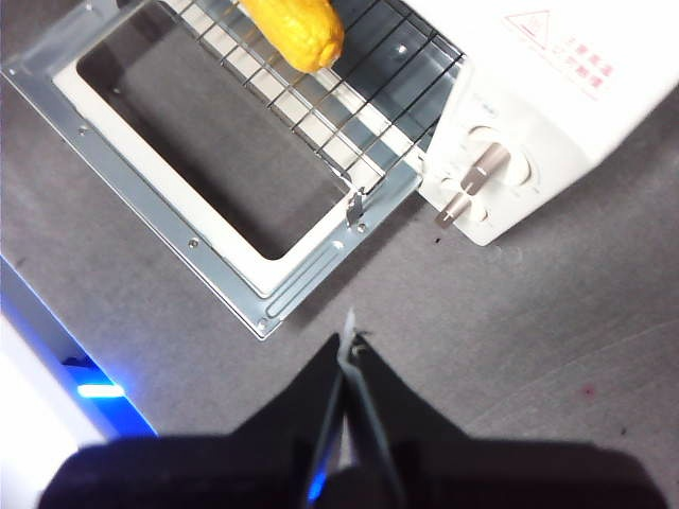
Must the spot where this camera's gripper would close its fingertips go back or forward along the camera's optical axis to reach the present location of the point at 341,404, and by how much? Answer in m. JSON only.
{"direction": "back", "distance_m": 0.026}

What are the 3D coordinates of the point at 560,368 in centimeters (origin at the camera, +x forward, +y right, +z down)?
(37.0, 16.4, 8.9)

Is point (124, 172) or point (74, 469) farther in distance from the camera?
point (124, 172)

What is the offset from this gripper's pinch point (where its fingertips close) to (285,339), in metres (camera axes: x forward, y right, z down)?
(0.243, -0.049, 0.043)

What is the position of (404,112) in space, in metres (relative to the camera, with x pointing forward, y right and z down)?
(0.372, 0.044, -0.109)

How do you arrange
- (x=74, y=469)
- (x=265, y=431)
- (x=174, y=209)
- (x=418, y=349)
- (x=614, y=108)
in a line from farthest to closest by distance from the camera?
(x=418, y=349)
(x=174, y=209)
(x=614, y=108)
(x=265, y=431)
(x=74, y=469)

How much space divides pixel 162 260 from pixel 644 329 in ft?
1.260

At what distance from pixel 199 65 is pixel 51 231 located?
0.186 m

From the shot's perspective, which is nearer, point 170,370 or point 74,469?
point 74,469

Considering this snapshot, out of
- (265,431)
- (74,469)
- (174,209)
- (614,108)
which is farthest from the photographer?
(174,209)

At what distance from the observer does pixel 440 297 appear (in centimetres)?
38.1

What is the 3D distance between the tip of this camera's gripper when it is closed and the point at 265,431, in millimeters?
55

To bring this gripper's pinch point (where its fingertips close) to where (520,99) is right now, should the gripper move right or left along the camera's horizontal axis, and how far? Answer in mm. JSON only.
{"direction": "right", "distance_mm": 70}

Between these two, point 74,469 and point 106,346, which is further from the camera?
point 106,346

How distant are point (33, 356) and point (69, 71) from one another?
0.224 metres

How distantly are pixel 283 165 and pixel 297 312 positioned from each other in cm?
12.3

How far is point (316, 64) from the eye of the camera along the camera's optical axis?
0.306 metres

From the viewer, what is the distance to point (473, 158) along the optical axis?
25.7 centimetres

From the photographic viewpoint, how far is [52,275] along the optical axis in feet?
1.260

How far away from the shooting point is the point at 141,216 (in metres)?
0.346

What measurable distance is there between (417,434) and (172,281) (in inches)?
13.37

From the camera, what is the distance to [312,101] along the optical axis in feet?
1.230

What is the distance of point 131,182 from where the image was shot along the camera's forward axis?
1.151 ft

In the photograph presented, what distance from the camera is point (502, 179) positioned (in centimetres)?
24.7

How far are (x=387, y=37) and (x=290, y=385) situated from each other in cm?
37.4

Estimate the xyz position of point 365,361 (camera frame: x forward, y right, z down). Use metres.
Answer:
(0.110, 0.004, 0.025)

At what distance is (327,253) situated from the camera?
0.349 meters
